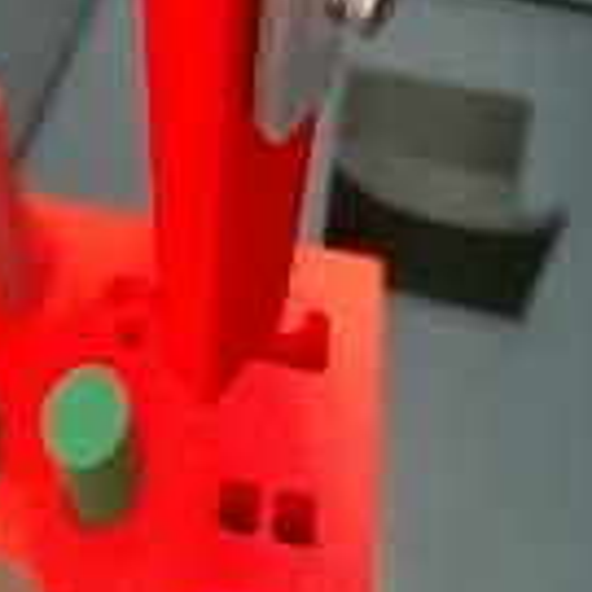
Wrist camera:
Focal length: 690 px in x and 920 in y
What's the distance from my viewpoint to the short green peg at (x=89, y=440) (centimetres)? I'd say 26.3 cm.
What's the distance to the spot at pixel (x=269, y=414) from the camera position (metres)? I'd estimate 0.329 m.
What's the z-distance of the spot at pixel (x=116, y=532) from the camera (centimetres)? That's 30.0 cm.
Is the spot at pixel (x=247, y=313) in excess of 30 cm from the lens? No.
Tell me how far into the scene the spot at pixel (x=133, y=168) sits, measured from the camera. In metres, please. Roughly 0.448 m.
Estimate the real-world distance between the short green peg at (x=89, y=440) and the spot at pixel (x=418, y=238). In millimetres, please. About 203 mm.
